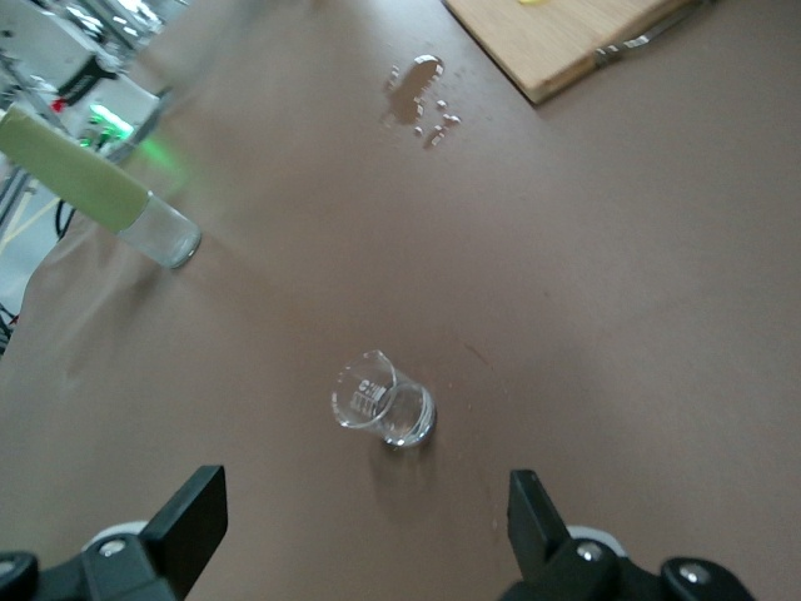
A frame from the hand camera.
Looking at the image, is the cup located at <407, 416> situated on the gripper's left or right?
Right.
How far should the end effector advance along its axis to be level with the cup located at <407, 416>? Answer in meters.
0.158 m.
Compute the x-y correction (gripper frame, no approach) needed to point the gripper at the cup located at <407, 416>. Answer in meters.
Right 0.015 m; down 0.035 m.
